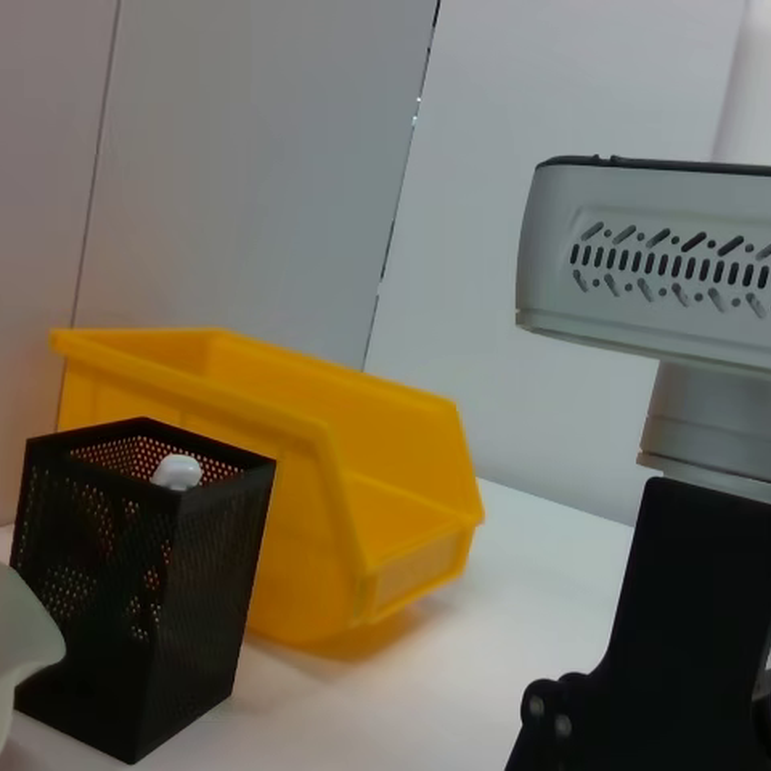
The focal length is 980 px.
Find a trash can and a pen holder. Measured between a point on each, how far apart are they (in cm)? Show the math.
Trash can: at (326, 484), depth ~ 45.6 cm
Pen holder: at (134, 596), depth ~ 36.2 cm
Gap in the image plane ~ 7.2 cm
Depth gap = 45.6 - 36.2 = 9.4 cm
Total distance = sqrt(gap in the image plane**2 + depth gap**2) = sqrt(7.2**2 + 9.4**2) = 11.8 cm
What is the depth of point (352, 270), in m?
0.86
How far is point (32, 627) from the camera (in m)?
0.35
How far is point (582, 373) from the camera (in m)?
0.86
